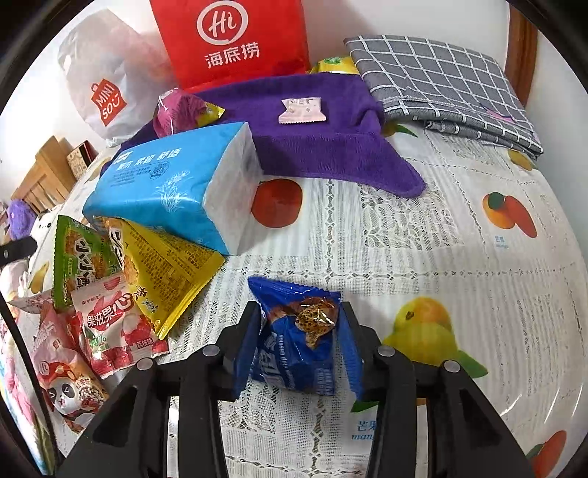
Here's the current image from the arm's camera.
Query: Which one is deeper in the image, the grey checked cloth at (441, 81) or the yellow packet at (165, 272)?
Result: The grey checked cloth.
Query: I'm wondering how far the purple towel at (312, 124) is from the blue cookie packet at (297, 342). Round it.
Result: 22 centimetres.
Query: Report the depth value at the small white sachet at (301, 110). Round it.
Result: 23 centimetres.
Query: If you measured from the camera, would the spot at pixel (443, 285) or the blue cookie packet at (297, 342) be closer?
Result: The blue cookie packet at (297, 342).
Query: Now find how far the grey checked cloth at (441, 81) is from the small white sachet at (301, 110). Round it.
Result: 24 centimetres.
Query: Report the depth value at the spot at pixel (329, 281). Round it.
Result: 13 centimetres.
Query: From the camera, how far is the purple towel at (312, 124)? Round it.
Result: 22 centimetres.
Query: If I'm looking through this camera, how far away is the red lychee packet at (113, 331)? Round it.
Result: 10 centimetres.
